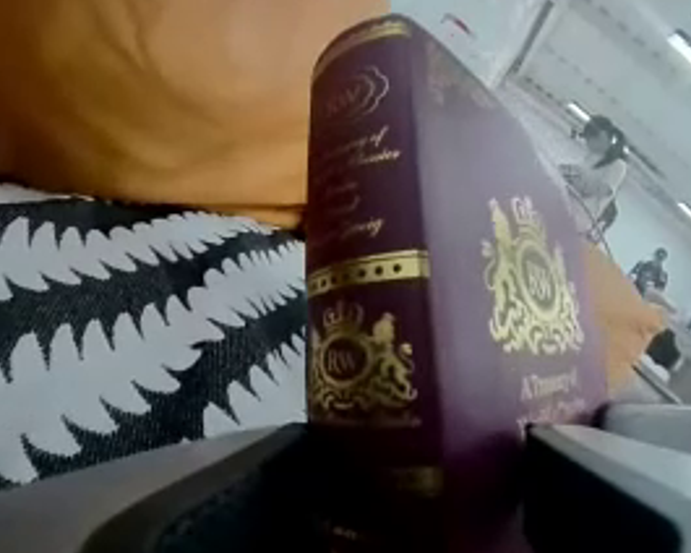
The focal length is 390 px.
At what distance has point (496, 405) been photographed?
0.106 m

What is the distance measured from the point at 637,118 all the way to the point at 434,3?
469.7 centimetres

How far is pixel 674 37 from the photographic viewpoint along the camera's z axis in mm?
1985

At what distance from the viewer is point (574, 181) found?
6.869ft

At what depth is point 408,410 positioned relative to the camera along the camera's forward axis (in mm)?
97

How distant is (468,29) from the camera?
0.881 meters

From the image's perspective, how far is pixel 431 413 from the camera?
96 millimetres

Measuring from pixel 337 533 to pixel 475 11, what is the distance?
1.129 meters

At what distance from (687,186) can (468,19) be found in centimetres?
520.8

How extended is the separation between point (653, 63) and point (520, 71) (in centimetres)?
204.0

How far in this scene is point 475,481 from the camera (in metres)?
0.098

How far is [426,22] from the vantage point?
85.5 centimetres

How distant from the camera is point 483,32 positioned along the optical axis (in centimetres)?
89.4

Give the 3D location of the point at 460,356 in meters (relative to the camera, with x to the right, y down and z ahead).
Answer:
(0.030, 0.022, 0.101)

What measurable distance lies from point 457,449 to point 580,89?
5.467 metres

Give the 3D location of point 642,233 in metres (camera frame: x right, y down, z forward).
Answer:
(4.027, -0.533, 4.410)

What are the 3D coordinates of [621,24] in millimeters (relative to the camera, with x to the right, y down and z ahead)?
(2581, -2414, 2734)
